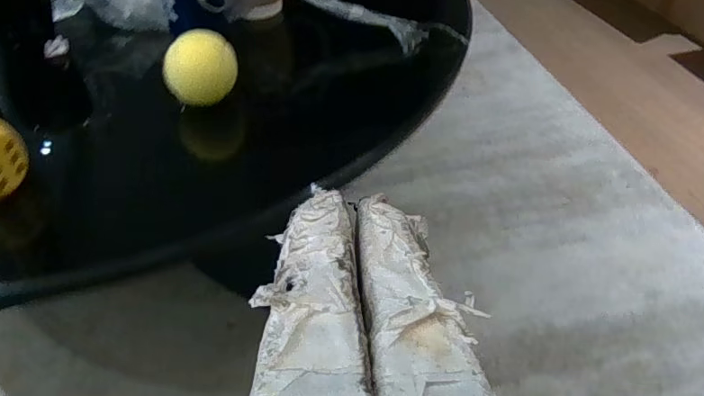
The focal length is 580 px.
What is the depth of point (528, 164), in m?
1.119
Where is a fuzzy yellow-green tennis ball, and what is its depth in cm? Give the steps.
Pixel: (201, 65)
Endpoints: (200, 30), (200, 105)
Span in pixels = 105 - 30 = 75 px
Actual span ≈ 6.6 cm
Depth = focal length × actual span / span in pixels = 580 × 6.6 / 75 = 51.0 cm
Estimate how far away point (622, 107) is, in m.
1.231
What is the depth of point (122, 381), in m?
0.843
